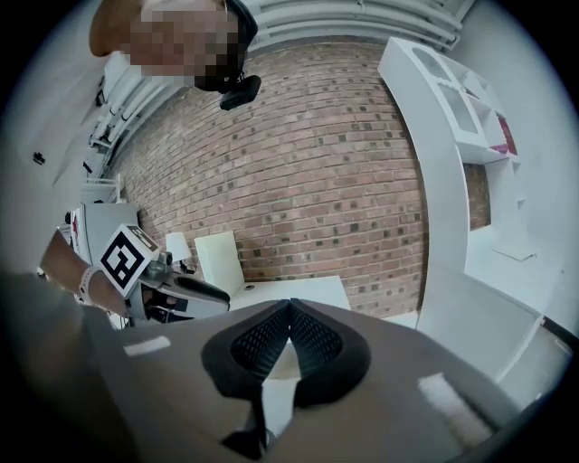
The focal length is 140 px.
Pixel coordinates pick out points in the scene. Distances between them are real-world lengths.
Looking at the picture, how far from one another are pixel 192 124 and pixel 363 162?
119.4 centimetres

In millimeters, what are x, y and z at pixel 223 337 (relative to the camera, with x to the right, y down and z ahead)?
(-30, 50, 50)

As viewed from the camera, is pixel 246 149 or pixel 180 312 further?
pixel 246 149

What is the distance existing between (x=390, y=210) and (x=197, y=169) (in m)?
1.172

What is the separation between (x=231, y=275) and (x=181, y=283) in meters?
0.506

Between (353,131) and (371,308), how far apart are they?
1.002 meters

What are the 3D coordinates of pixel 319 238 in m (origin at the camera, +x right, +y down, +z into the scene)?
(0.159, 0.038, 0.678)

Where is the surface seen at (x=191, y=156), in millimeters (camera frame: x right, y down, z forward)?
(-675, -514, 760)

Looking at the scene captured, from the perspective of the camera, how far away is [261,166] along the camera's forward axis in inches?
26.98

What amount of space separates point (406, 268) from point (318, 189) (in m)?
0.664

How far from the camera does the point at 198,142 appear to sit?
2.422 ft

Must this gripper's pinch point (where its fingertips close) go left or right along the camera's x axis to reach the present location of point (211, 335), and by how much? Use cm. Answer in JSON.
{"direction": "left", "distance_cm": 3.0}

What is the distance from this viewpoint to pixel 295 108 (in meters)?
0.612

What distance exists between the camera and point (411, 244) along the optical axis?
59.4 centimetres

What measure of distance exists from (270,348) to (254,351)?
0.016 meters

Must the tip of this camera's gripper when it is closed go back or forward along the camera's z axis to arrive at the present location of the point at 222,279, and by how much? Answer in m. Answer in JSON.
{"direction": "forward", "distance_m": 0.481}

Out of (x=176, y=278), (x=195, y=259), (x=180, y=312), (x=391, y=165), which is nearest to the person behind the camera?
(x=180, y=312)

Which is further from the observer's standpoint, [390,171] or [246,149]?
[246,149]

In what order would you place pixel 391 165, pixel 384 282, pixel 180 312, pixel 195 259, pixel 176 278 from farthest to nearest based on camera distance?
pixel 195 259
pixel 384 282
pixel 391 165
pixel 176 278
pixel 180 312

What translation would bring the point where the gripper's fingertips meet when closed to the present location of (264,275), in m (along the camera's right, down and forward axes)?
(-0.130, 0.205, 0.651)

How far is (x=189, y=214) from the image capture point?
809mm

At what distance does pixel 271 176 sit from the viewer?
0.682 m

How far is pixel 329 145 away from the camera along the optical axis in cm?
61.2

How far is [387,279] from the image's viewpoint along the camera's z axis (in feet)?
2.096

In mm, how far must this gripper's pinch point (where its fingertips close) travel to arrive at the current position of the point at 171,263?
201

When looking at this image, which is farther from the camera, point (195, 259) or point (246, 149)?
point (195, 259)

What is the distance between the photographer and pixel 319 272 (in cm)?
69.9
